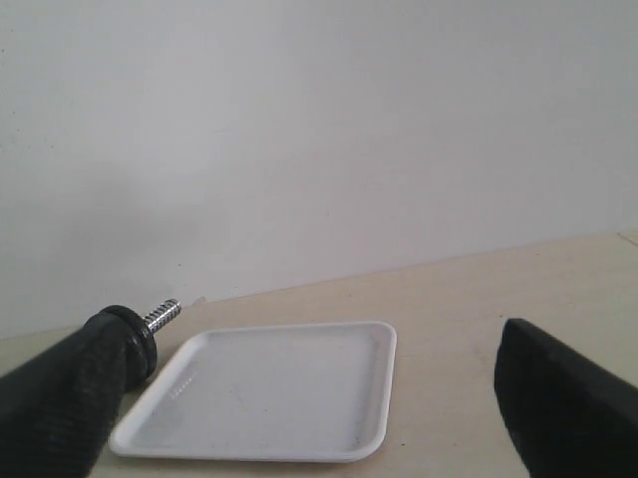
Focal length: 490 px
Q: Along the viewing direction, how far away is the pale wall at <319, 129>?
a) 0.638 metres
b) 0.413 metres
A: a)
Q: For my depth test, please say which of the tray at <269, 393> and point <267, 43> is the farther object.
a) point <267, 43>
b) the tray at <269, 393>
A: a)
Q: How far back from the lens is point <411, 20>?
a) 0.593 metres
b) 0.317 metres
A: a)
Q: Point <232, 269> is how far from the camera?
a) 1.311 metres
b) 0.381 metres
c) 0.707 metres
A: c)
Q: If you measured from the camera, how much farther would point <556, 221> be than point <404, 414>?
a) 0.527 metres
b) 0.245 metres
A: b)
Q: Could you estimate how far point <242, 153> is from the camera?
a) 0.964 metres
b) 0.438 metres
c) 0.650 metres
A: c)
